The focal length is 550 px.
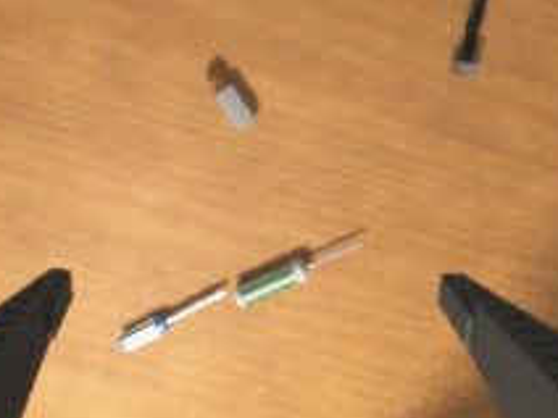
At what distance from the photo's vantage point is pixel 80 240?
458 millimetres

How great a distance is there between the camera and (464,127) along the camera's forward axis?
454 millimetres

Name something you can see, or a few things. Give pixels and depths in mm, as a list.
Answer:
- bolt (469,38): 412 mm
- plug (230,101): 411 mm
- screwdriver (277,279): 471 mm

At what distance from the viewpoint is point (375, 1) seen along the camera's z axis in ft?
1.330

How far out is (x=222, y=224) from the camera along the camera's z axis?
466mm
